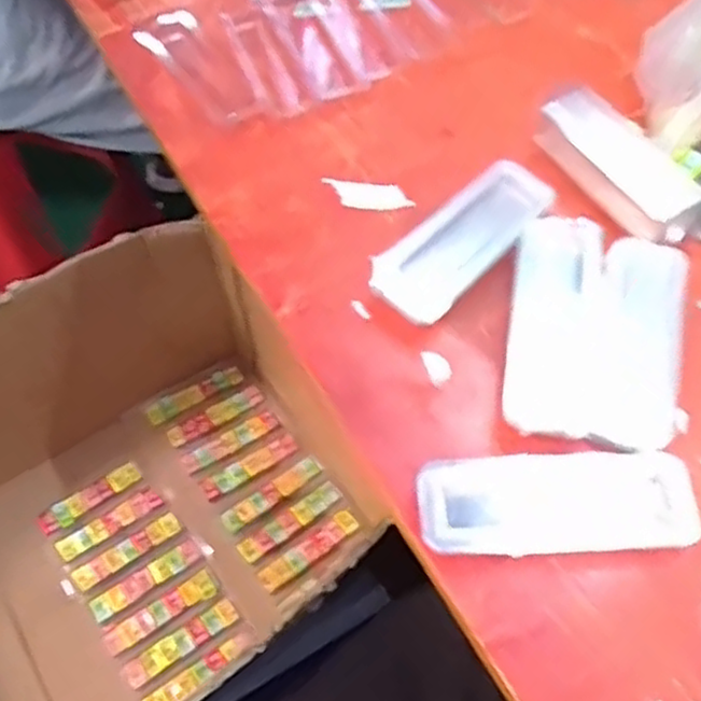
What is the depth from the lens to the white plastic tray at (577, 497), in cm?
40.7
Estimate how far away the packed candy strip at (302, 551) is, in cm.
81.6
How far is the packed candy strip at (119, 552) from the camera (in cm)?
82.2
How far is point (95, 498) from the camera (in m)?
0.850
